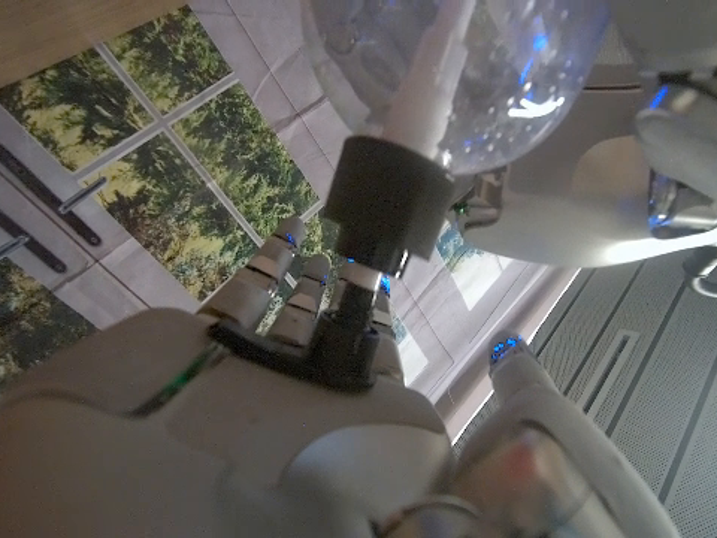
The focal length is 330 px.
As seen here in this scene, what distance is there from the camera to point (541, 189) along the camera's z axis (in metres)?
0.125

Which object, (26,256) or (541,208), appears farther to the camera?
(26,256)

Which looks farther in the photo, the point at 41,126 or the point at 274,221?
the point at 274,221

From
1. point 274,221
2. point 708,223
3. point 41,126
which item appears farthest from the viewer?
point 274,221

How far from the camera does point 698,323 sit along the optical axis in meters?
1.314

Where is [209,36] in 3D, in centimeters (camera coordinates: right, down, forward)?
(-19.6, -28.6, 47.5)

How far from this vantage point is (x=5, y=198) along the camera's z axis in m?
0.397

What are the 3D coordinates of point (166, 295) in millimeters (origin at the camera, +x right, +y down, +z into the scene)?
(-261, 34, 480)

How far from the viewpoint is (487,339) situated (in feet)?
2.608

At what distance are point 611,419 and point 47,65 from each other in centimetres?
173.7

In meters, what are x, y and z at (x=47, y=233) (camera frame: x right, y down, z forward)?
(-0.355, -0.036, 0.415)

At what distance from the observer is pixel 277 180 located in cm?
53.4

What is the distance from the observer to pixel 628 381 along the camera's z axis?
129.3cm

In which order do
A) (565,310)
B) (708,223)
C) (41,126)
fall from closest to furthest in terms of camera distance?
(708,223) < (41,126) < (565,310)

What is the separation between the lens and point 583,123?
133 mm

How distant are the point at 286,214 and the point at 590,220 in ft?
1.558

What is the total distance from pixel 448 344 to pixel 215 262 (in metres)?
0.501

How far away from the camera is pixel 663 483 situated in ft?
3.286

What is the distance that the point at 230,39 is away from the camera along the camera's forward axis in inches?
19.18

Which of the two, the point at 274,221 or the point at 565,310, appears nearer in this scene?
the point at 274,221

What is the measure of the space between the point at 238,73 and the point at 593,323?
1.793 metres

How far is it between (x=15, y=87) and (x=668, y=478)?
1.719 m

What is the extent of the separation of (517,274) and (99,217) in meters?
0.818
